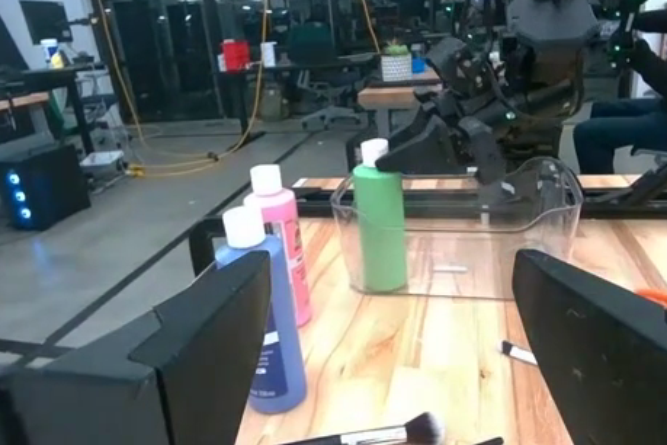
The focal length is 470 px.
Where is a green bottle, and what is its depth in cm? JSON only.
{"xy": [378, 185], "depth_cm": 46.8}
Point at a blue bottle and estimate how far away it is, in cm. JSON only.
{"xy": [278, 386], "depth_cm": 35.8}
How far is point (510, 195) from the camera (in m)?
0.616
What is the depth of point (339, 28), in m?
4.502
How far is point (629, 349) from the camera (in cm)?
7.0
